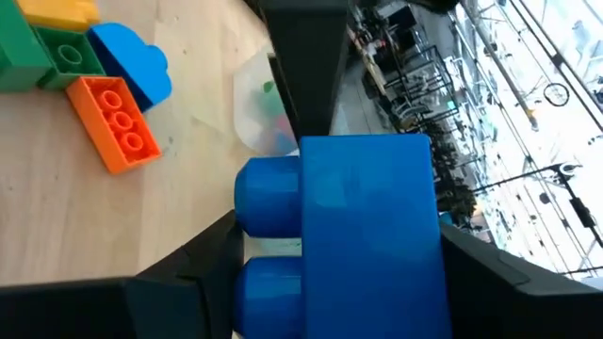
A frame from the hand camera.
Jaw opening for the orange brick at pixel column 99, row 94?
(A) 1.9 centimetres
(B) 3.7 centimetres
B

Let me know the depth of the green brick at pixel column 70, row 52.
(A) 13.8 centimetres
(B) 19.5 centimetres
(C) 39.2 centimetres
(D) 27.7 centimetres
B

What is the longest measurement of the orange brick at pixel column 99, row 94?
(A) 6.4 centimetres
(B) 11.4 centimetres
A

